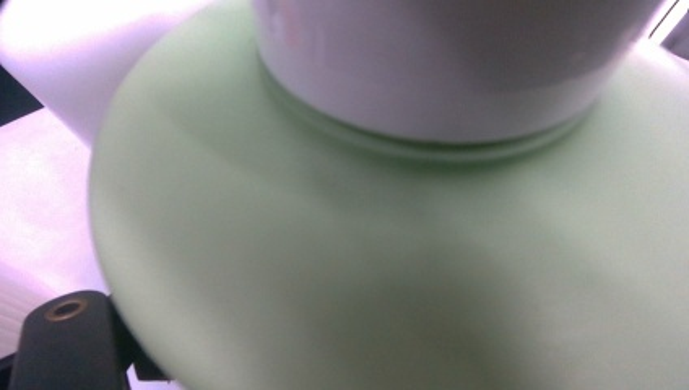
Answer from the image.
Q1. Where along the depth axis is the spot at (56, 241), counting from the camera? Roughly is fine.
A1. Roughly 25 cm.

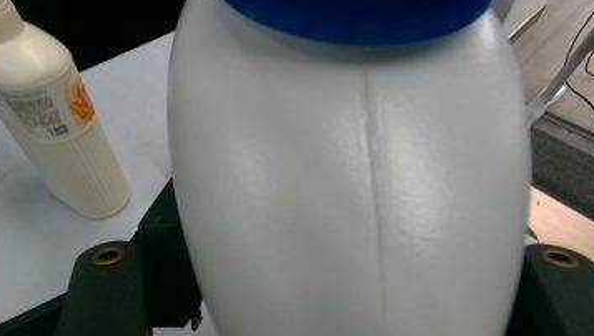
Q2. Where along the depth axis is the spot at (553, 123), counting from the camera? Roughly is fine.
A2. Roughly 148 cm.

